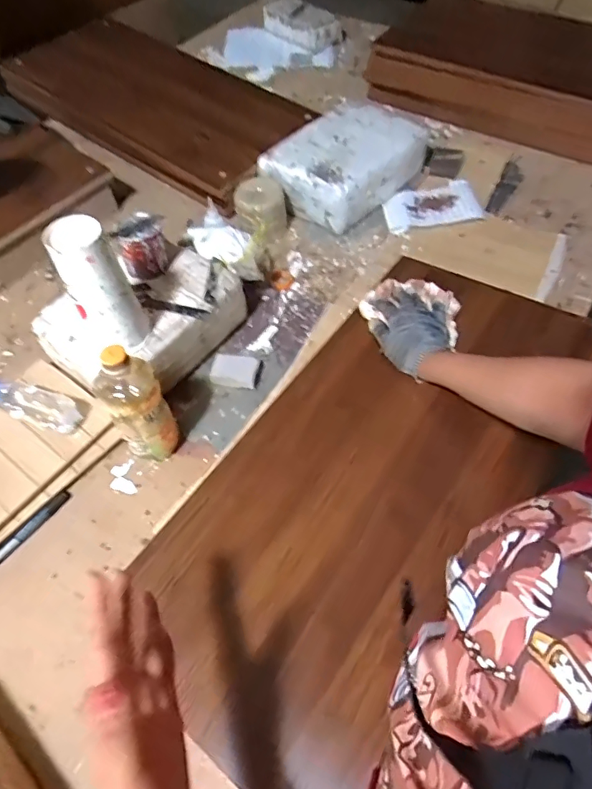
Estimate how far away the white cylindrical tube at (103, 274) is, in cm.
60.5
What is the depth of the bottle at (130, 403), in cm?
61.2
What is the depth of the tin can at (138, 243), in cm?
72.6
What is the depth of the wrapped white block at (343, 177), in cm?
97.4
